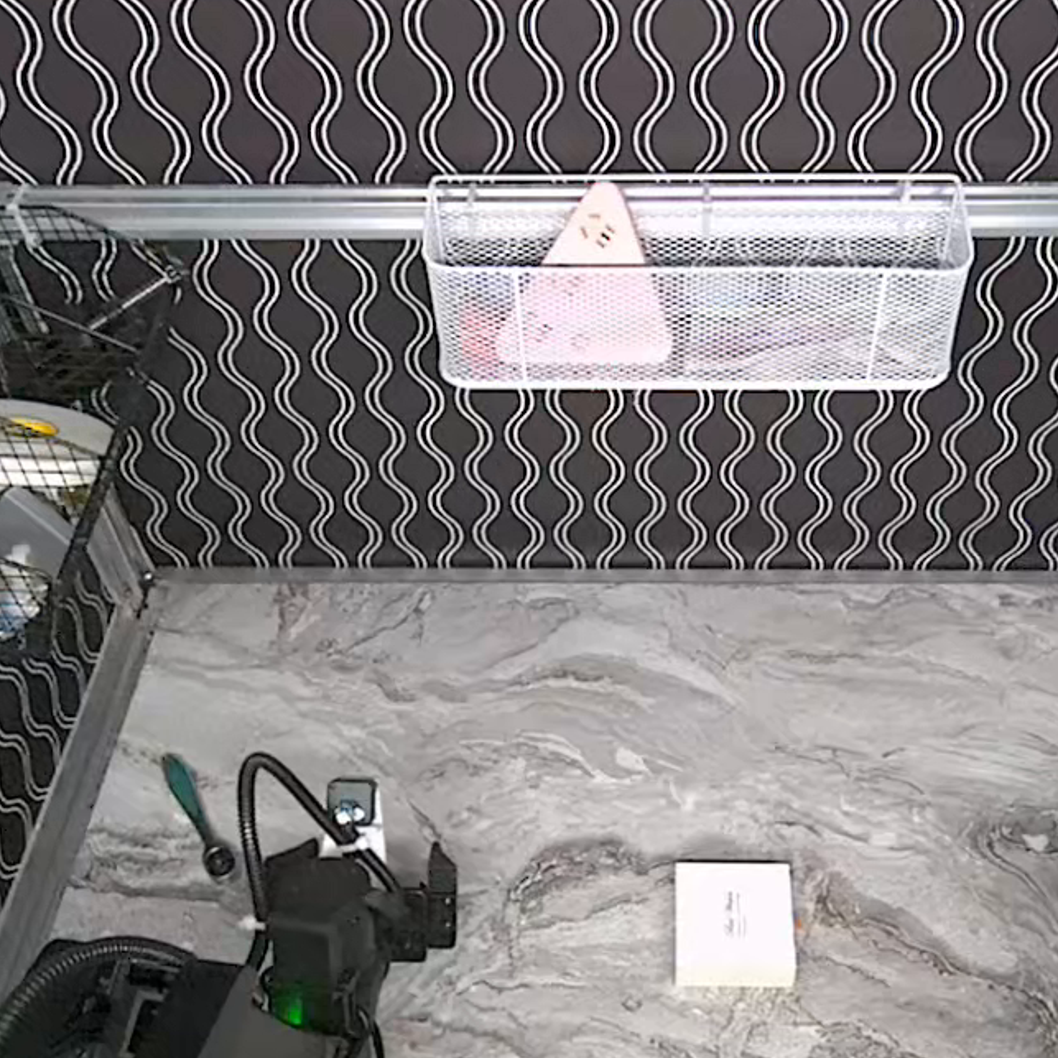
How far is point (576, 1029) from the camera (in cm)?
93.2
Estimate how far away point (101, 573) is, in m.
1.23
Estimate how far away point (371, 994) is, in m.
0.80
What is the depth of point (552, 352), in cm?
91.6
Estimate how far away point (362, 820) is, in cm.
83.7
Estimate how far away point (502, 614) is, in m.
1.21
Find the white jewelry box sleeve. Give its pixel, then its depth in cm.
(736, 923), 94.8 cm
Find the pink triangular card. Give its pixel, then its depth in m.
(604, 298), 0.878 m
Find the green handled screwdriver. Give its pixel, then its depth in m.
(219, 859), 1.007 m
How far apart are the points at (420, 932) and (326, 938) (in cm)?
15.9
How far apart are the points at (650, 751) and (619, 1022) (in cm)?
26.2
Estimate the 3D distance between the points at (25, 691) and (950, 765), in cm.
81.9
